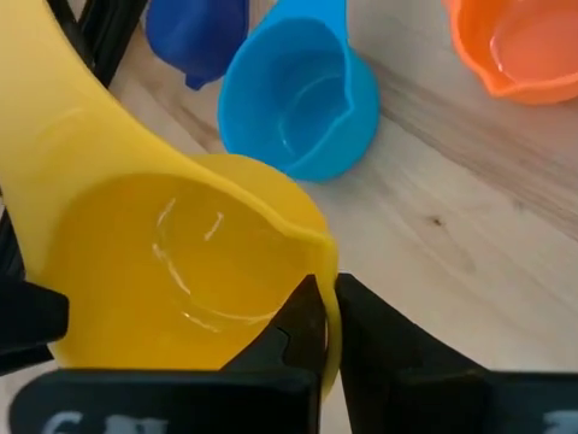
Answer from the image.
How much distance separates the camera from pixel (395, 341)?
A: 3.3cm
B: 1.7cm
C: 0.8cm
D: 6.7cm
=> D: 6.7cm
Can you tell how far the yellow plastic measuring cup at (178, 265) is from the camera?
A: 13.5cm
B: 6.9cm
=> A: 13.5cm
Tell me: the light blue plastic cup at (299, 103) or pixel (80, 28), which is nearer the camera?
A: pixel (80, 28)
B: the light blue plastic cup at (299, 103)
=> B: the light blue plastic cup at (299, 103)
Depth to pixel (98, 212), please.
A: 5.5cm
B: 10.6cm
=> B: 10.6cm
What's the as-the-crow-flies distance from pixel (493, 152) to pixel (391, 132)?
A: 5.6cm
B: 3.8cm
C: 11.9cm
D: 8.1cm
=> A: 5.6cm
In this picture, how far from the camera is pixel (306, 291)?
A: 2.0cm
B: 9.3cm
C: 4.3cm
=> B: 9.3cm
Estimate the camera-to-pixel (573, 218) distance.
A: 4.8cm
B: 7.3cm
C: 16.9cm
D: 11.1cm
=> C: 16.9cm
